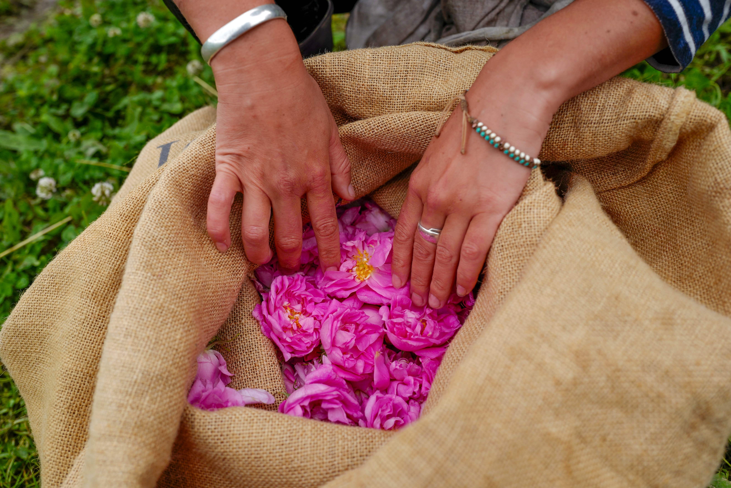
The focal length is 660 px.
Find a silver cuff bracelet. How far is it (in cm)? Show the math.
Location: (239, 28)
Edge pixels: (200, 52), (278, 5)
Size in pixels = √((278 − 200)² + (52 − 5)²) = 91 px
Physical size ≈ 5.5 cm
Depth = focal length × physical size ÷ size in pixels = 660 × 5.5 ÷ 91 = 39.9 cm
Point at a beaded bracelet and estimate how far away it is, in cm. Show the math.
Location: (485, 134)
Edge pixels: (444, 107), (537, 167)
Size in pixels = √((537 − 444)² + (167 − 107)²) = 111 px
Physical size ≈ 6.7 cm
Depth = focal length × physical size ÷ size in pixels = 660 × 6.7 ÷ 111 = 39.8 cm
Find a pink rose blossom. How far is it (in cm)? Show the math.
Location: (363, 271)
Edge pixels: (324, 291), (390, 256)
Size in pixels = √((390 − 324)² + (291 − 256)²) = 75 px
Physical size ≈ 5.3 cm
Depth = focal length × physical size ÷ size in pixels = 660 × 5.3 ÷ 75 = 46.6 cm
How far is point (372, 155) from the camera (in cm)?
47.4
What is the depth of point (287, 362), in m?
0.459
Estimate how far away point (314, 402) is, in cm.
42.5
